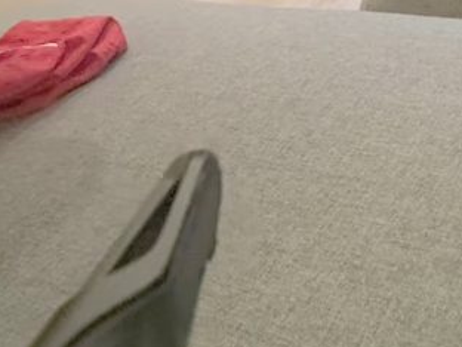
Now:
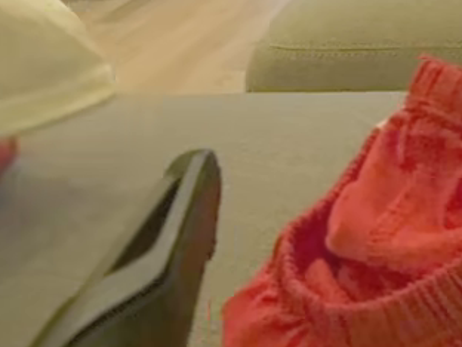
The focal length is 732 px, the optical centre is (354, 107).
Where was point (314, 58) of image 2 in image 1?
out of view
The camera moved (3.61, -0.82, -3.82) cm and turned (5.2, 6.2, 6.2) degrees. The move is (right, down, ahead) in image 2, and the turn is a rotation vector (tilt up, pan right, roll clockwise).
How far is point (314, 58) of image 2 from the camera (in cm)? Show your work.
In image 1: out of view, so can't triangulate
Depth ≈ 68.4 cm
